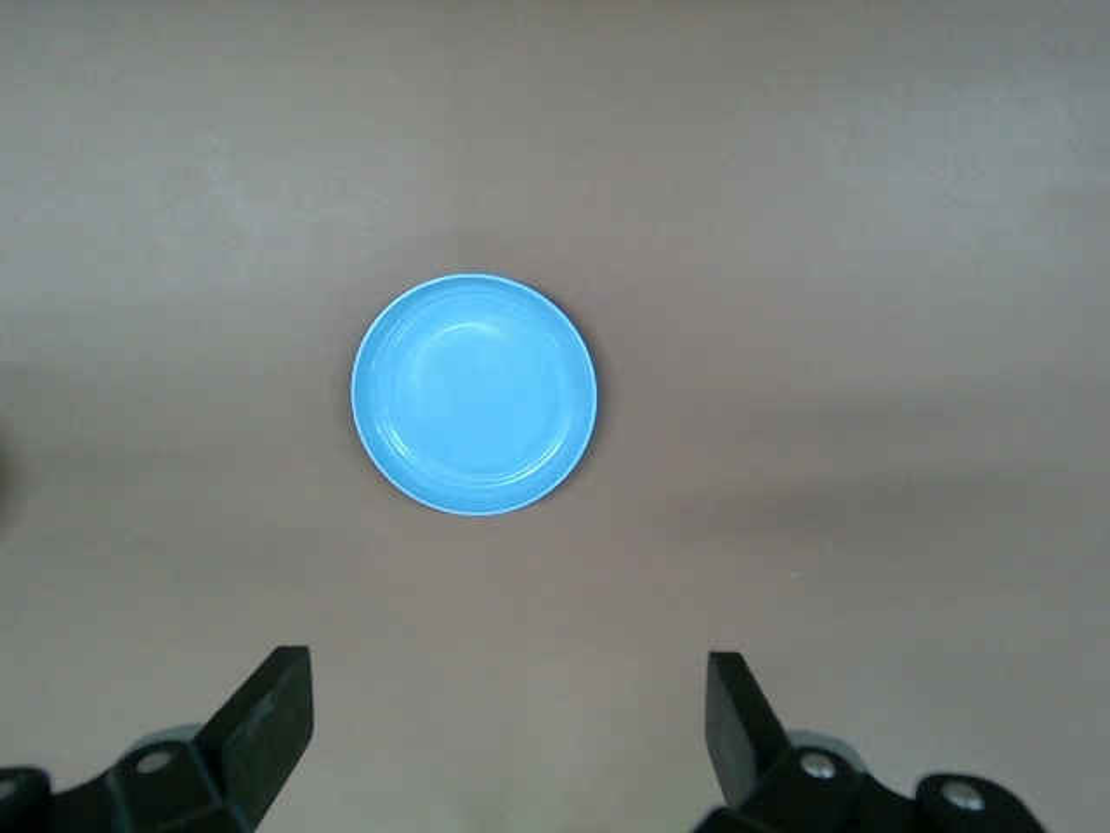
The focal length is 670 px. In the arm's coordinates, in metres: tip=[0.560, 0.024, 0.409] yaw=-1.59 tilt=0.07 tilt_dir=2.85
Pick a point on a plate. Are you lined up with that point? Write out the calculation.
Plate: at (472, 380)
Where the gripper would land: (550, 402)
Offset right in the picture ≈ -0.064 m
Offset up in the picture ≈ 0.018 m
Picture right, in the arm's axes = (cos(yaw), sin(yaw)) = (cos(-1.59), sin(-1.59)) = (-0.019, -1.000)
Picture up, in the arm's axes = (-sin(yaw), cos(yaw)) = (1.000, -0.019)
Move = offset right × picture right + offset up × picture up = -0.064 × (-0.019, -1.000) + 0.018 × (1.000, -0.019) = (0.019, 0.064) m
Goal = tip + move = (0.560, 0.024) + (0.019, 0.064) = (0.579, 0.088) m
Distance to move = √(0.019² + 0.064²) = 0.067 m
Lined up (within 0.02 m)? 0.067 ≥ 0.02, so no
